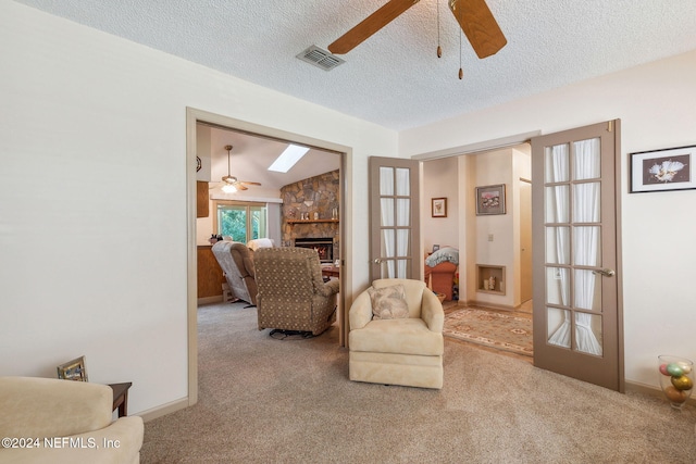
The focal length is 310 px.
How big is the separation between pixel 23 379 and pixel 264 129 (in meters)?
2.19

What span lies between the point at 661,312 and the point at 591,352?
58 centimetres

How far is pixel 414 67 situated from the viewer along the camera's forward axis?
2.43m

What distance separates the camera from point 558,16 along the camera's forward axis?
184 cm

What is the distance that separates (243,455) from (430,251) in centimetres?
512

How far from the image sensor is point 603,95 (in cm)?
259

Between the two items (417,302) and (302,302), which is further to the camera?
(302,302)

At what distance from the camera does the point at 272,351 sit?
3.39m

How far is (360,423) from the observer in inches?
81.0

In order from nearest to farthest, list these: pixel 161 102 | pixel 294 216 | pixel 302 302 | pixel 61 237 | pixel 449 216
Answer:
pixel 61 237 < pixel 161 102 < pixel 302 302 < pixel 449 216 < pixel 294 216

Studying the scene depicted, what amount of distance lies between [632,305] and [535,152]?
1.49 m

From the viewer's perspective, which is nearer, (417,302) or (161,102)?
(161,102)

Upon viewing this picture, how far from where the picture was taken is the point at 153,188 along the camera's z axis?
7.13ft

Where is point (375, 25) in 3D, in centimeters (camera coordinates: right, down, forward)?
(13, -98, 147)

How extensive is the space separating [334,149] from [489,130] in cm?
165

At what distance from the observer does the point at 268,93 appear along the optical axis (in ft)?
9.14

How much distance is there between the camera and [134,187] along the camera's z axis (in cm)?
209

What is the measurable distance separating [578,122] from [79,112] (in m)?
3.75

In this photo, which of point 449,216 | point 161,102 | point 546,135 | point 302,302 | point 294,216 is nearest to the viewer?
point 161,102

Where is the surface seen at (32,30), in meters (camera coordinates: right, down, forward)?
(-1.80, -1.15, 1.77)

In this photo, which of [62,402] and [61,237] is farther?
[61,237]

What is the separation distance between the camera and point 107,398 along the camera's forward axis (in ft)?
4.46

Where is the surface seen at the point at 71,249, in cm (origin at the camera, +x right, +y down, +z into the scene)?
(-168, 11, 188)
